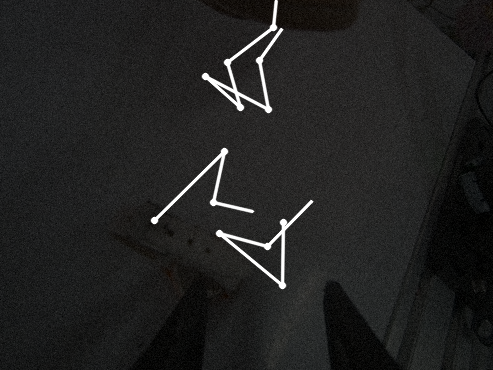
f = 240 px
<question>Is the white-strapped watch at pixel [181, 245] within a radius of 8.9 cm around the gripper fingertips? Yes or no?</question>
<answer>Yes.</answer>
